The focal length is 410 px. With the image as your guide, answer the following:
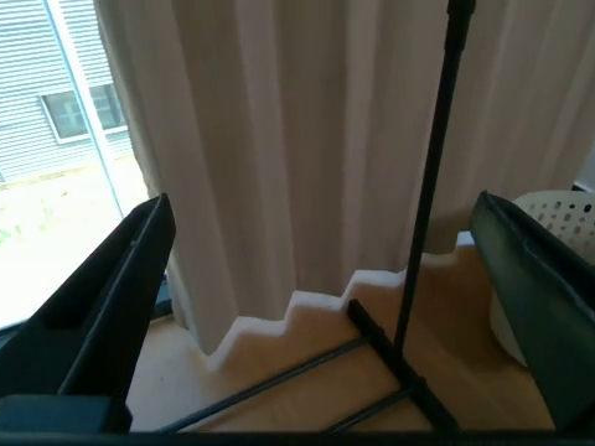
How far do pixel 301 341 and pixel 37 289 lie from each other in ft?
2.27

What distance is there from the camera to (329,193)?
0.95 meters

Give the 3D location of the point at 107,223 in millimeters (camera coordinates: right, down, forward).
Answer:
(-485, 1, 1020)

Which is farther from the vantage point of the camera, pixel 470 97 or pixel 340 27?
pixel 470 97

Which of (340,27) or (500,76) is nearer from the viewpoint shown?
(340,27)

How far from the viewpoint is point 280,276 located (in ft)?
3.30

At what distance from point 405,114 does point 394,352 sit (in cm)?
55.7

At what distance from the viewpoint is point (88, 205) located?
3.173ft

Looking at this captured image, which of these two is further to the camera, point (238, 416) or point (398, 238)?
point (398, 238)

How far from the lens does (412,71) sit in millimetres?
866

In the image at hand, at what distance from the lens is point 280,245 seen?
0.96m

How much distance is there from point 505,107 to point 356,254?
1.781 ft

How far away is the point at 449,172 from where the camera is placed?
107.8 centimetres

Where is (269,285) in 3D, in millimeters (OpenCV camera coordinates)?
(-70, 152, 991)

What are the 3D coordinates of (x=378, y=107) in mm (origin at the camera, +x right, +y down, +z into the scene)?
(177, -256, 890)

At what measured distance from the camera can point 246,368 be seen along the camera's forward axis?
0.99 meters

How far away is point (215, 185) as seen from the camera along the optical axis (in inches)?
31.71

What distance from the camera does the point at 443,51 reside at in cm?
85.8

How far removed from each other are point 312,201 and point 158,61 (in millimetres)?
459

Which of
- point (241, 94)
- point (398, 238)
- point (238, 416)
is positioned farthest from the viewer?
point (398, 238)

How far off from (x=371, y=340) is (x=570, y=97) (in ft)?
2.92

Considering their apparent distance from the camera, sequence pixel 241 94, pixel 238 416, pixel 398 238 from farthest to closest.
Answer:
pixel 398 238, pixel 238 416, pixel 241 94

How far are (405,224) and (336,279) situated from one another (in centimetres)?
24.4
